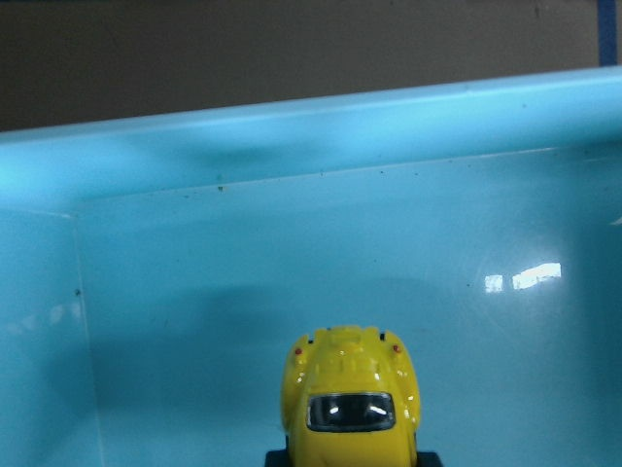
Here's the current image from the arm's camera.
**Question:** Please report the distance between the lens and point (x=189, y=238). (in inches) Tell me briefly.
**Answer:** Seen from the camera, point (x=189, y=238) lies at a depth of 9.1 inches.

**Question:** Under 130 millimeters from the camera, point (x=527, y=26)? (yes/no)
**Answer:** no

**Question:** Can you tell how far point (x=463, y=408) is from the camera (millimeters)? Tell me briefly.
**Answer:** The camera sees point (x=463, y=408) at a depth of 234 millimeters.

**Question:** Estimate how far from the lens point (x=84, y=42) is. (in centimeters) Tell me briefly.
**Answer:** Relative to the camera, point (x=84, y=42) sits at a depth of 23.2 centimeters.

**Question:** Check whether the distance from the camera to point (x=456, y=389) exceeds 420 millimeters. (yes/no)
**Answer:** no

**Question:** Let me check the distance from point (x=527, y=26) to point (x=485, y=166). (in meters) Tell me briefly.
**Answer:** Going straight from point (x=527, y=26) to point (x=485, y=166) covers 0.077 meters.

